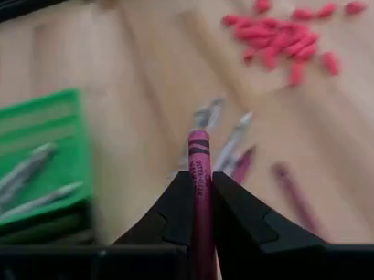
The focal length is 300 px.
Question: The spot at pixel column 329, row 220 is how far from the camera? Use centimeters. Tell me briefly.
Answer: It's 22.6 centimeters away.

Question: I want to know how far the spot at pixel column 25, row 137 is from the camera. Use centimeters. Tell me briefly.
Answer: Approximately 28.3 centimeters.

Question: Tell me: the spot at pixel column 288, row 45 or the spot at pixel column 9, row 13, which is nearer the camera? Tell me briefly.
Answer: The spot at pixel column 288, row 45.

Question: I'm trying to figure out if the spot at pixel column 355, row 45 or the spot at pixel column 278, row 159 is closer to the camera. Which? Tell me briefly.
Answer: Looks like the spot at pixel column 278, row 159.

Question: How far away from the viewer does the spot at pixel column 112, row 11 sit? Use centimeters. Tell me briefly.
Answer: Looks like 42.4 centimeters.

Question: Can you measure the spot at pixel column 355, row 45 to the spot at pixel column 9, row 13? Use centimeters. Tell me briefly.
Answer: That's roughly 48.6 centimeters.

